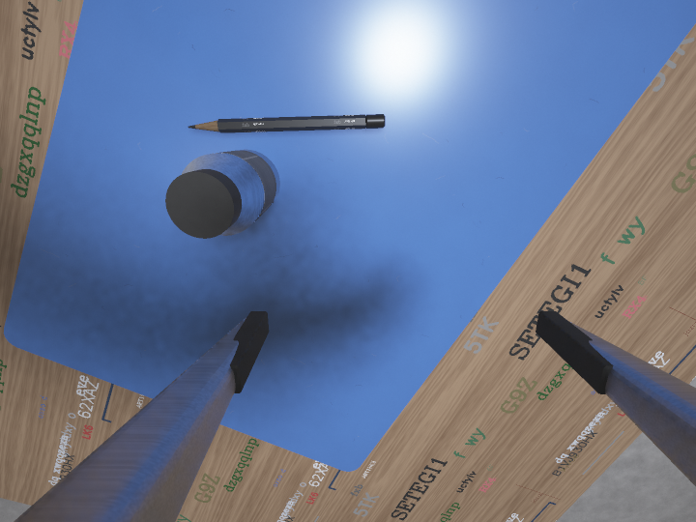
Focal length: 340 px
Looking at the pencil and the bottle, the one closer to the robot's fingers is the bottle.
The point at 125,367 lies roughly 27.4 cm from the fingertips.
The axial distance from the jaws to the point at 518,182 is 14.2 cm.
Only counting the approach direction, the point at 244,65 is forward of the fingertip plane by 13.3 cm.
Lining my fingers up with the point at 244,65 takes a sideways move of 8.3 cm to the left.
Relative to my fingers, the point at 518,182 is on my right.
